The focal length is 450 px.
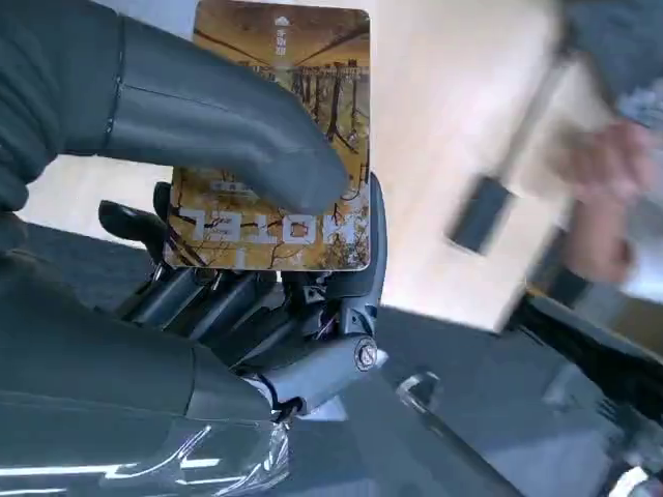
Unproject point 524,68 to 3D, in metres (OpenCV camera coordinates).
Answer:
(0.176, -0.163, 0.404)

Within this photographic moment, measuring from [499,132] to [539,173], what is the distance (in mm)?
98

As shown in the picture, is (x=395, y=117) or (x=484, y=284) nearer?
(x=395, y=117)

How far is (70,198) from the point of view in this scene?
230 mm

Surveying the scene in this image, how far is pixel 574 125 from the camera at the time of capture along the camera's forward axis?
19.31 inches

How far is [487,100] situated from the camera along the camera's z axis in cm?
39.3

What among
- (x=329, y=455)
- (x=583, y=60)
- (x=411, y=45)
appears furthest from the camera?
(x=329, y=455)

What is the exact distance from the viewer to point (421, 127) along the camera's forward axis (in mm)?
361

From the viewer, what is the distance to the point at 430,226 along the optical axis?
418 mm

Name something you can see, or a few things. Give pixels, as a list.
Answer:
- printed card (325, 116)

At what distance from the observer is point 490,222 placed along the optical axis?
1.450 ft

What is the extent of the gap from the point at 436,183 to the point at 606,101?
271 millimetres

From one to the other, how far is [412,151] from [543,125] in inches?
7.13

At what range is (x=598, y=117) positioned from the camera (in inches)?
20.19

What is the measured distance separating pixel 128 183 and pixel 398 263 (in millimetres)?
247

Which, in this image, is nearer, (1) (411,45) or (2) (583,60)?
(1) (411,45)

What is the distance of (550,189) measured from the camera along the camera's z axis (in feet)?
1.679

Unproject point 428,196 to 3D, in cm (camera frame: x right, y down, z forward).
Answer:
(8.7, -4.7, 40.0)
